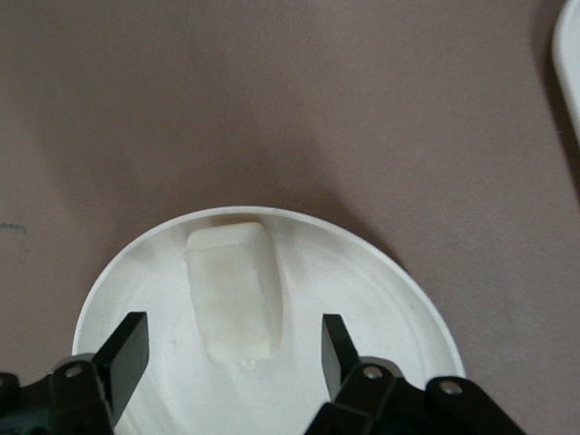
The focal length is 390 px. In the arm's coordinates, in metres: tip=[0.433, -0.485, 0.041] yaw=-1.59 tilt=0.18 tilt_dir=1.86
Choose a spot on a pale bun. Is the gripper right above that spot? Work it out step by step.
Pale bun: pixel (234, 290)
Spot straight below the gripper: (239, 331)
Gap right in the picture ≈ -0.002 m
Gap up in the picture ≈ 0.019 m
Picture right, in the arm's axes = (cos(yaw), sin(yaw)) = (cos(-1.59), sin(-1.59)) = (-0.019, -1.000)
Picture up, in the arm's axes = (-sin(yaw), cos(yaw)) = (1.000, -0.019)
Move = gap right * picture right + gap up * picture up = -0.002 * (-0.019, -1.000) + 0.019 * (1.000, -0.019) = (0.019, 0.002) m
New position = tip + move = (0.433, -0.485) + (0.019, 0.002) = (0.452, -0.483) m
Length of the move = sqrt(0.019^2 + 0.002^2) = 0.019 m
Lined up (within 0.02 m)? 0.019 < 0.02, so yes
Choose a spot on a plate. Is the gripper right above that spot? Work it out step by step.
Plate: pixel (367, 279)
Spot straight below the gripper: (239, 331)
Gap right in the picture ≈ 0.057 m
Gap up in the picture ≈ 0.018 m
Picture right, in the arm's axes = (cos(yaw), sin(yaw)) = (cos(-1.59), sin(-1.59)) = (-0.019, -1.000)
Picture up, in the arm's axes = (-sin(yaw), cos(yaw)) = (1.000, -0.019)
Move = gap right * picture right + gap up * picture up = 0.057 * (-0.019, -1.000) + 0.018 * (1.000, -0.019) = (0.017, -0.057) m
New position = tip + move = (0.433, -0.485) + (0.017, -0.057) = (0.450, -0.542) m
Length of the move = sqrt(0.017^2 + (-0.057)^2) = 0.059 m
Lined up (within 0.02 m)? 0.059 >= 0.02, so no
